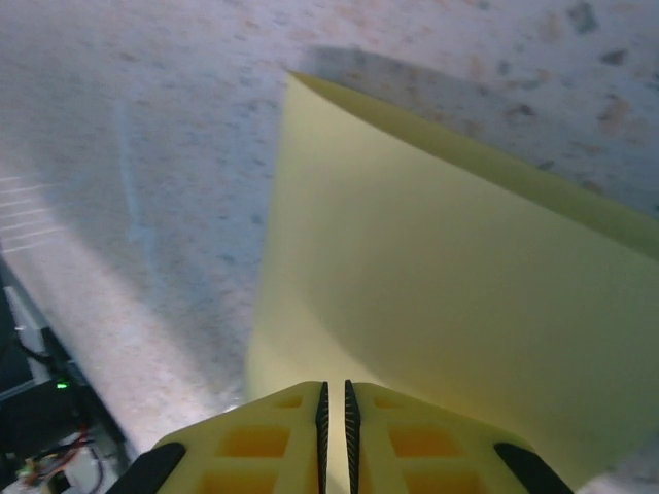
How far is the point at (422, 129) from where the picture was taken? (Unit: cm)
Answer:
Roughly 8.2 cm.
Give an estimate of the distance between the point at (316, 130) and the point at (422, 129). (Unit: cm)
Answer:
It comes to 2.7 cm.
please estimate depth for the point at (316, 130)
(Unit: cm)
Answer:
That's 9.7 cm.
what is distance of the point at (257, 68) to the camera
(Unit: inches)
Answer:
The depth is 4.4 in.
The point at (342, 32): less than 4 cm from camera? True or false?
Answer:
false
